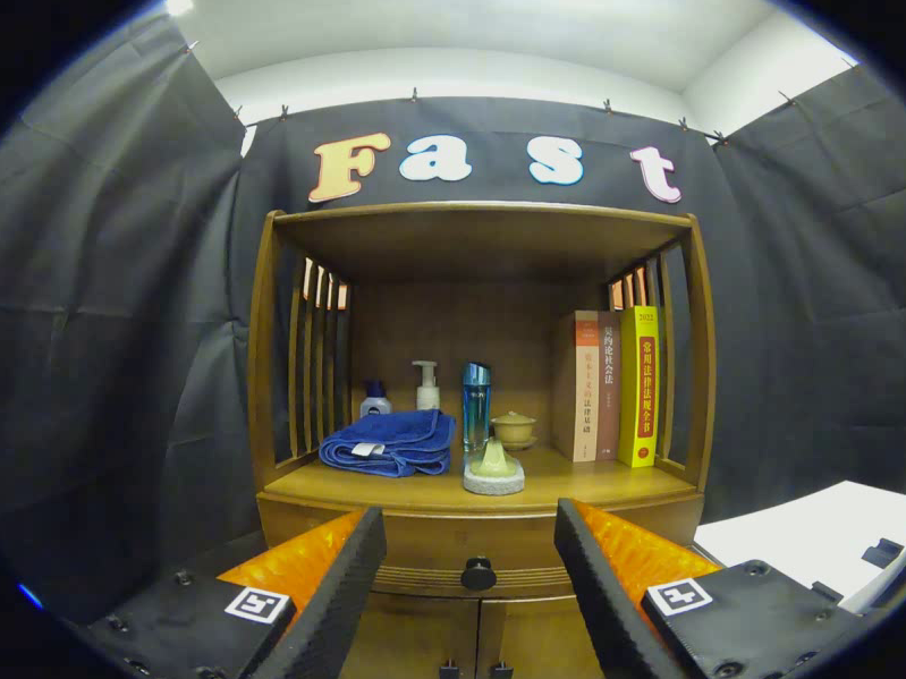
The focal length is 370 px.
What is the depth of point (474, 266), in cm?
65.9
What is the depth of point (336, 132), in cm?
112.0
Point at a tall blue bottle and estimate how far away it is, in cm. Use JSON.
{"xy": [476, 405], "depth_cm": 70.3}
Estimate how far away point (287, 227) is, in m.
0.444
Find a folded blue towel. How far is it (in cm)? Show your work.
Position in the image: (388, 443)
Edge pixels: (318, 449), (451, 441)
Apparent size = √((451 − 318)² + (449 − 441)²) = 133 px
Physical size ≈ 20.1 cm
Distance from the camera = focal length × physical size ÷ apparent size = 370 × 20.1 ÷ 133 = 55.9 cm
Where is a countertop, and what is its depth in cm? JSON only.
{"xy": [587, 484], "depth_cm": 45.2}
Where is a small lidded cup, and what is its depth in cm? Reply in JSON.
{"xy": [514, 429], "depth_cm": 66.6}
